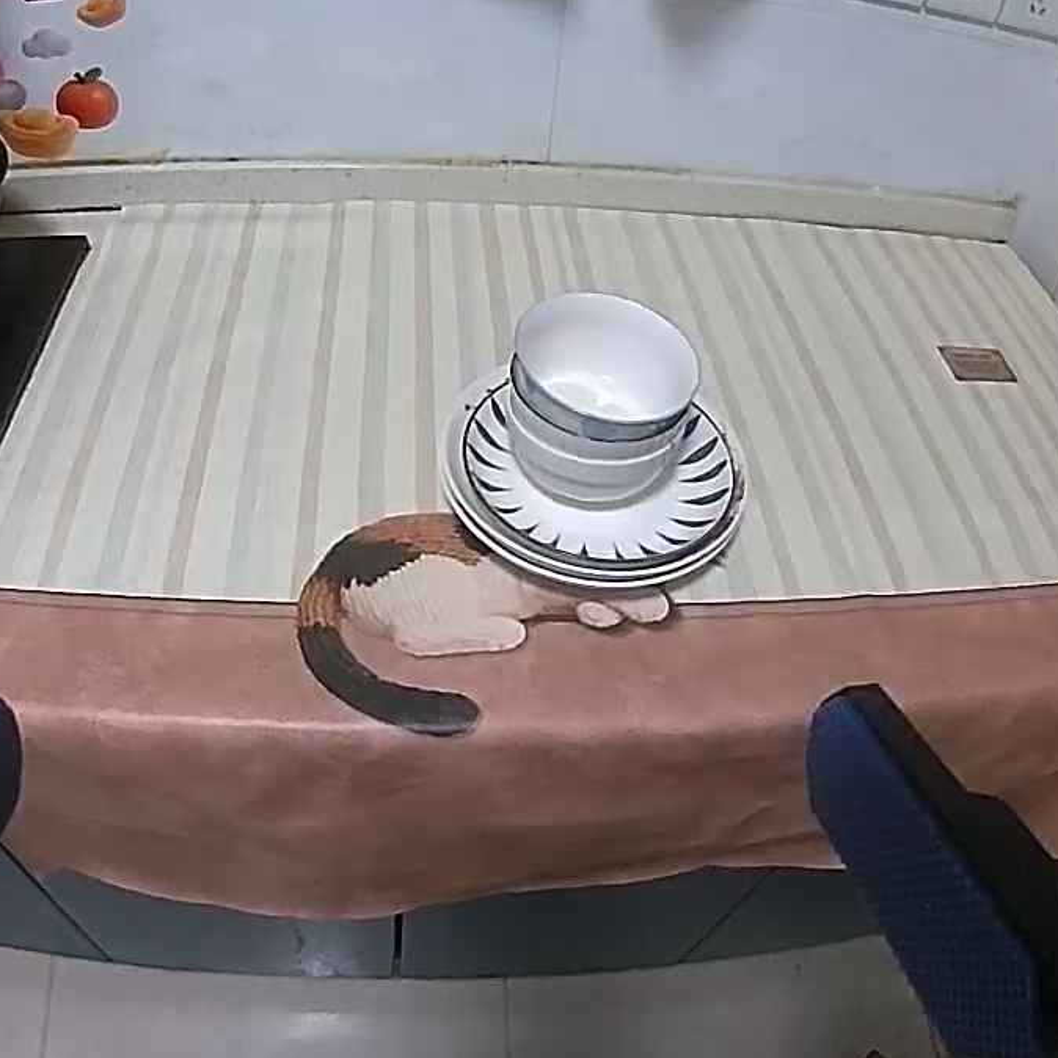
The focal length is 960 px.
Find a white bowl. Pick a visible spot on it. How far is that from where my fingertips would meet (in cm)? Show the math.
Where the fingertips would meet: pixel (407, 659), depth ≈ 13.1 cm
White bowl: pixel (598, 368), depth ≈ 61.7 cm
Forward = object depth − fingertip depth = 61.7 − 13.1 = 48.6 cm
Right of the fingertips ≈ 12.4 cm
Down from the fingertips ≈ -6.2 cm
Straight-line distance = √(forward² + right² + down²) = √(48.6² + 12.4² + (-6.2)²) = 50.5 cm
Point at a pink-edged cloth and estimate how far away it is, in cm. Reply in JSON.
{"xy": [187, 757], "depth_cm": 53.1}
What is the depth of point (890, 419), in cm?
72.4
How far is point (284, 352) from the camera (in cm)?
76.3
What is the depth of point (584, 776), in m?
0.545
